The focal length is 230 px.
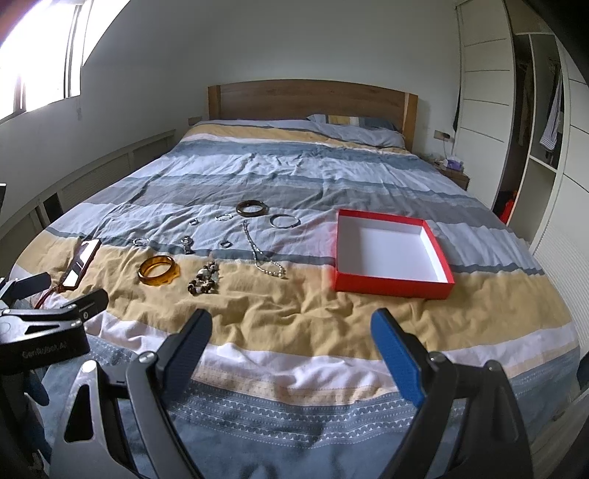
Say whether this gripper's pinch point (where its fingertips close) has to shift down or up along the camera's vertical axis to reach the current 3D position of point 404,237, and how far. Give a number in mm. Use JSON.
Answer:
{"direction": "up", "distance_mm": 59}

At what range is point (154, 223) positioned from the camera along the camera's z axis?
48.0 centimetres

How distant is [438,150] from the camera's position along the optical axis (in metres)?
1.682

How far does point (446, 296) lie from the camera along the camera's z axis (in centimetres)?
30.8

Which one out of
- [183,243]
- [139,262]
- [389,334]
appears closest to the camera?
[389,334]

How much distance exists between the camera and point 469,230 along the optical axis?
0.476 meters

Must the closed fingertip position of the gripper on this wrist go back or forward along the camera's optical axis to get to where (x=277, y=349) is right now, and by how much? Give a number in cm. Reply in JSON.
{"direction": "forward", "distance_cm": 12.3}

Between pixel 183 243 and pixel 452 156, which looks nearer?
pixel 183 243

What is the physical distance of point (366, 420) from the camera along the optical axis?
171mm

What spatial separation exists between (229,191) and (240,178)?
0.402 feet

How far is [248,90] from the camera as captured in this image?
1.598 m

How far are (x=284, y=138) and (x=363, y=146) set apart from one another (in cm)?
53.8

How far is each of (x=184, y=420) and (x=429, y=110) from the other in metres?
2.386

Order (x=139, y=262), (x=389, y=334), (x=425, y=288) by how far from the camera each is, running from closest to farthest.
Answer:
1. (x=389, y=334)
2. (x=425, y=288)
3. (x=139, y=262)

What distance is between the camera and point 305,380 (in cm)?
21.9

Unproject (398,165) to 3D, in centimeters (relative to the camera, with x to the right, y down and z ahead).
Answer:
(54.7, -41.9, 101.3)

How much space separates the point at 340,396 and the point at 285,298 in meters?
0.161

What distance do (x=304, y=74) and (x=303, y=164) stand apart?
1.273 m

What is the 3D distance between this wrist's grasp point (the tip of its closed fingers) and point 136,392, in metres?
0.096

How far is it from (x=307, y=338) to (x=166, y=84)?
2.420m

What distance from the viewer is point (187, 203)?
573mm

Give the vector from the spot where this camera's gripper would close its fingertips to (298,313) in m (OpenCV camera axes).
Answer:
(0.009, 0.055, 0.177)

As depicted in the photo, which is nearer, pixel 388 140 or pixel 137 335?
pixel 137 335

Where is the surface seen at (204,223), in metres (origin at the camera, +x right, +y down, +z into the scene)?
(-0.202, -0.057, 0.494)

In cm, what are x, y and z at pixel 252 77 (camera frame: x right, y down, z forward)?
(-34.2, -149.4, 155.1)

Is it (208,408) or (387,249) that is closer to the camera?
(208,408)

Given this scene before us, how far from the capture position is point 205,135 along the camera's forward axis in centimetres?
136.6
